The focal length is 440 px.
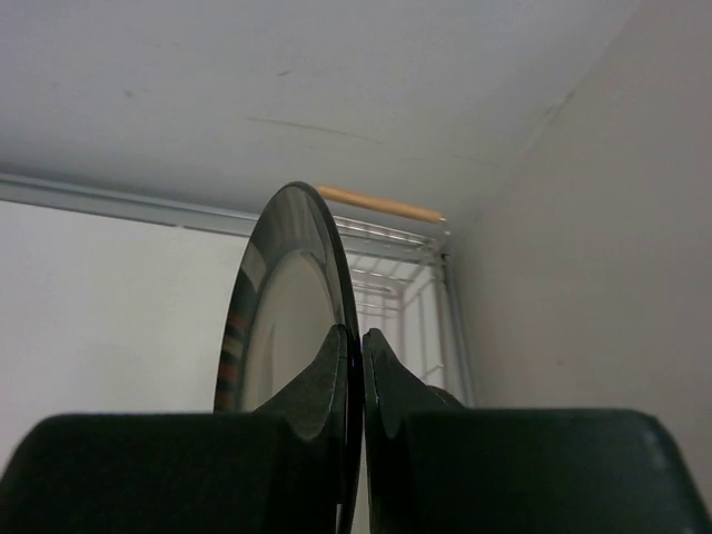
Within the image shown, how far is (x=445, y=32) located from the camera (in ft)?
1.476

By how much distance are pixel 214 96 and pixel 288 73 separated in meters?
0.090

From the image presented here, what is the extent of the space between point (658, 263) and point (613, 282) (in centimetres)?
4.9

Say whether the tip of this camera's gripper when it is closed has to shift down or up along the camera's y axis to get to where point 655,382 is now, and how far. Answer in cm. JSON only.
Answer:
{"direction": "down", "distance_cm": 7.5}

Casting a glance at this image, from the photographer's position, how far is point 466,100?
0.519 metres

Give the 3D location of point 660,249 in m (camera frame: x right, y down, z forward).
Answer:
(0.268, -0.021, 0.392)

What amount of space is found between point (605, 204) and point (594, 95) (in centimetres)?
13.1

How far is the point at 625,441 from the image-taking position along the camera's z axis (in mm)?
33

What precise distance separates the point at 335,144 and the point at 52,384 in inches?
16.23

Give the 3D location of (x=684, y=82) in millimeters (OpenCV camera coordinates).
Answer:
(288, -170, 389)

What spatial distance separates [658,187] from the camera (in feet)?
1.314

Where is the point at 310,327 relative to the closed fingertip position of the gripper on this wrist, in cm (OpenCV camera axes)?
(-2.1, 0.3, 4.9)

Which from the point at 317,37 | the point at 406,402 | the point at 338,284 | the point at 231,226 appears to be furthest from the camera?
the point at 231,226

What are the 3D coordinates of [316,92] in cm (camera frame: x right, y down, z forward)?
(-5.4, -20.5, 49.8)

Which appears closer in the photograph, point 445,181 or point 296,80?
point 296,80

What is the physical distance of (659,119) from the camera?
407mm

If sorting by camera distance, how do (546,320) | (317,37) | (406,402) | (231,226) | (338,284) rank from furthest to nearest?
(231,226)
(546,320)
(317,37)
(338,284)
(406,402)

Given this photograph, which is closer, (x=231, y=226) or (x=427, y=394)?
(x=427, y=394)

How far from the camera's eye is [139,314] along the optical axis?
0.502 meters

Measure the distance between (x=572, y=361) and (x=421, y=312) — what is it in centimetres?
21.4

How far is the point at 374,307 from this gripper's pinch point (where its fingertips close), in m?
0.446

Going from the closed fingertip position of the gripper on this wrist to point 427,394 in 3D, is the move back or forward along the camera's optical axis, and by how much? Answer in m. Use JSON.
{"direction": "back", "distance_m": 0.060}

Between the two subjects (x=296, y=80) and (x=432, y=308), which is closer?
(x=296, y=80)

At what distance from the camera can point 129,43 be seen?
43.7 cm

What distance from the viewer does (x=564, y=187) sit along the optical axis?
514mm

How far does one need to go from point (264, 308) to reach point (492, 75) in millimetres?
403

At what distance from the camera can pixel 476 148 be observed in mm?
580
